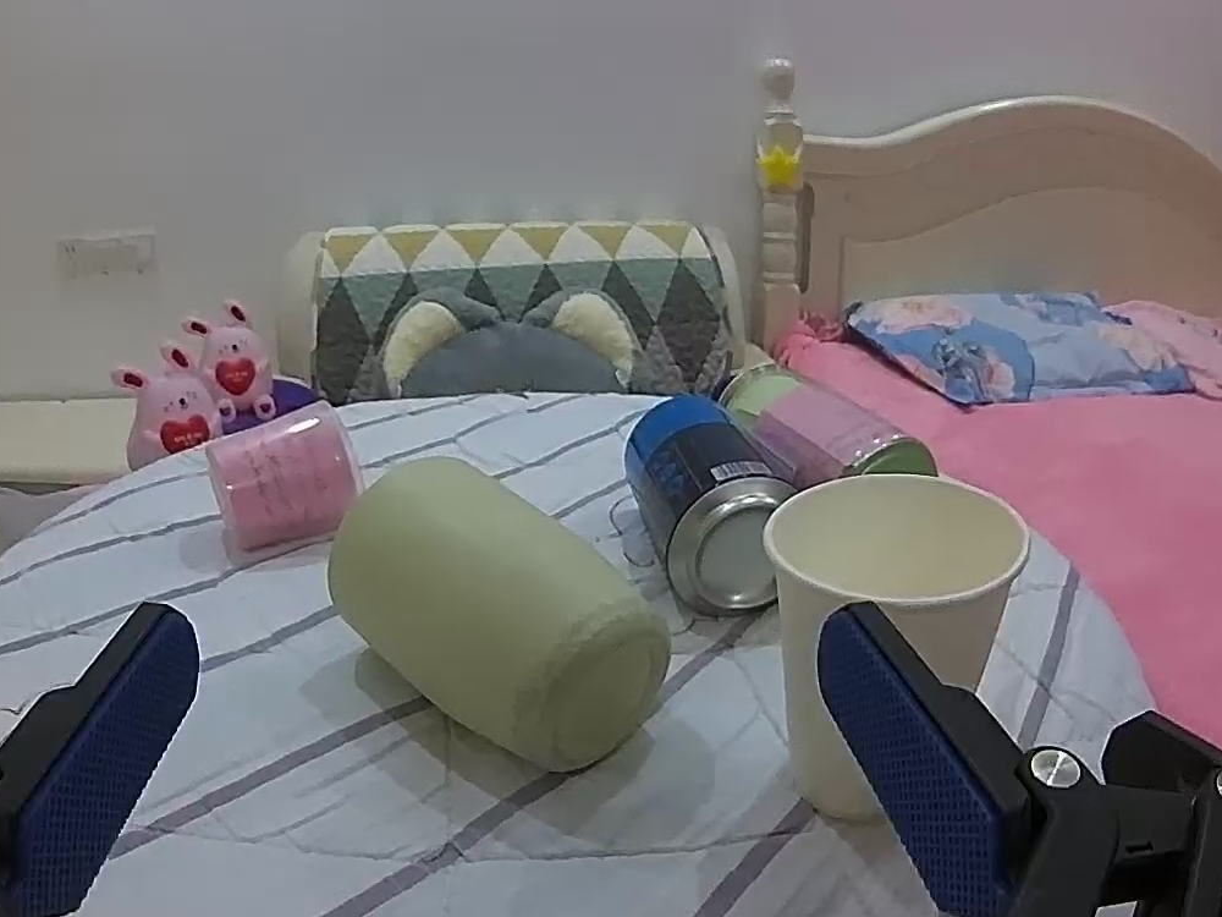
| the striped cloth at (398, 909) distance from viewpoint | 157 mm |
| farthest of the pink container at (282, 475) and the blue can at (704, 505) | the pink container |
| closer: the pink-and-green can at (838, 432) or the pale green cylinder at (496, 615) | the pale green cylinder |
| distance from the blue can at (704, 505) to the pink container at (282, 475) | 191 mm |
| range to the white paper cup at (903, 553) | 198 mm |
